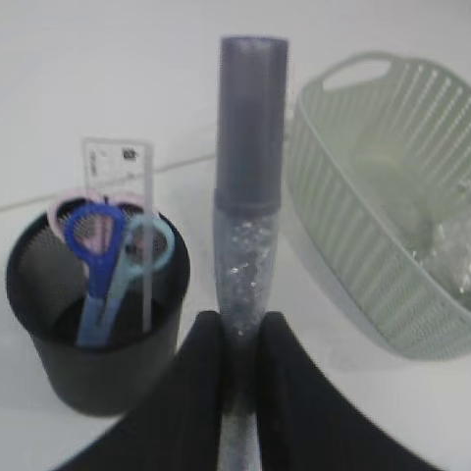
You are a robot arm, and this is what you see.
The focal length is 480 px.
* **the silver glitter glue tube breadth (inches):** 0.5
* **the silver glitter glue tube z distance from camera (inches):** 3.3
